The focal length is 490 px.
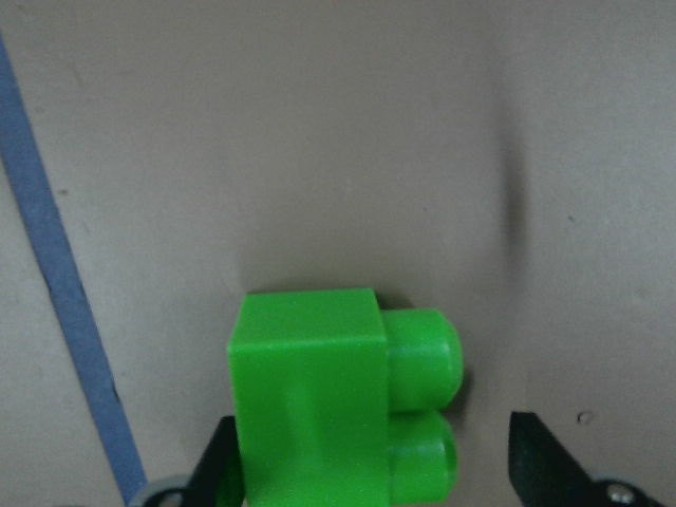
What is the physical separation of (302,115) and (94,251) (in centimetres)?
7.0

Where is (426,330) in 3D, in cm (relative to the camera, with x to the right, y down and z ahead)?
(2.1, 2.1, 12.8)

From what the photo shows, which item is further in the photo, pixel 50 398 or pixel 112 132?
pixel 50 398

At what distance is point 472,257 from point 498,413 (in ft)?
0.183

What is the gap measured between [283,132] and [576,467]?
4.32 inches

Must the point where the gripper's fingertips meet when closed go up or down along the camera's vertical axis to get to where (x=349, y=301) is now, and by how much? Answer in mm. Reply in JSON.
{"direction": "up", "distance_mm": 46}

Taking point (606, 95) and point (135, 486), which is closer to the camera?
point (606, 95)

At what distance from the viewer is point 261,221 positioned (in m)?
0.136

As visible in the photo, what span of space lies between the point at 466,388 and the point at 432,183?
0.068 meters

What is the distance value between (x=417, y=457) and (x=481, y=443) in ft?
0.140

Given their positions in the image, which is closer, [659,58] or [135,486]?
[659,58]

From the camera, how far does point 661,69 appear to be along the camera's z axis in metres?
0.127

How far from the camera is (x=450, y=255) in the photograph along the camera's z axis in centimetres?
14.1

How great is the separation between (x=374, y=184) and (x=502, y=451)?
0.334 ft

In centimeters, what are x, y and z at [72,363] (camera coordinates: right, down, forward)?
(-8.2, 3.4, 14.7)

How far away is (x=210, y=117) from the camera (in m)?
0.126

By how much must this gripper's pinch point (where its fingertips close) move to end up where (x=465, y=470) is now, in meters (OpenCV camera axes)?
(0.030, 0.015, 0.007)

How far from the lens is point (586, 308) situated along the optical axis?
0.488 feet

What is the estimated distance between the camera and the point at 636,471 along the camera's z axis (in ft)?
0.558

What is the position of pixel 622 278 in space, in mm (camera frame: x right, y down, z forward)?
(83, 8, 146)

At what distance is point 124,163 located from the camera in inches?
5.08

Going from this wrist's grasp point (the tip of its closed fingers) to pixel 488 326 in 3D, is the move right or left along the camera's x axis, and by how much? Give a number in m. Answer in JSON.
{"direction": "right", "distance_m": 0.033}

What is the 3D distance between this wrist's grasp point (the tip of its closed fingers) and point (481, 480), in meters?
0.042

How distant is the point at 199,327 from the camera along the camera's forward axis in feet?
0.476

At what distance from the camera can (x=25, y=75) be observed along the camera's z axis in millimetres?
121
